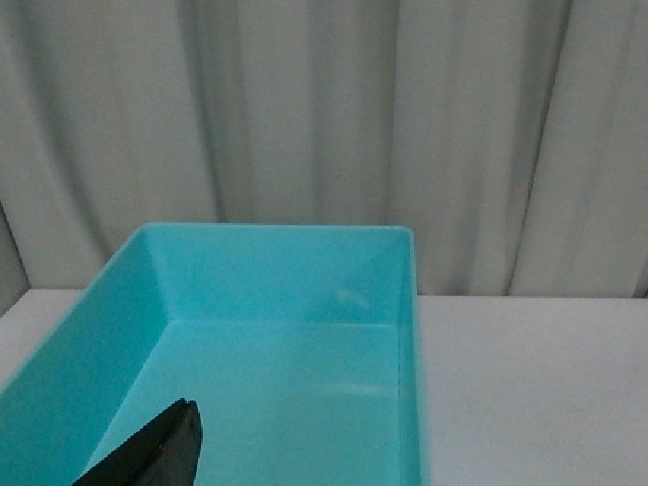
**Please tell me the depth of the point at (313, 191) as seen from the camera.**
0.545m.

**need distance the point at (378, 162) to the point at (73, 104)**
0.269m.

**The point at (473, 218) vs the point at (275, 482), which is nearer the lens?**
The point at (275, 482).

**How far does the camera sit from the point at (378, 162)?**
0.535m.

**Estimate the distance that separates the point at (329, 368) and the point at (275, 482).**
0.127m.

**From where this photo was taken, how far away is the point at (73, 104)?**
0.527m.

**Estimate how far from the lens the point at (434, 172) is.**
0.526m.

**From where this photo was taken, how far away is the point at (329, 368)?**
0.499m.

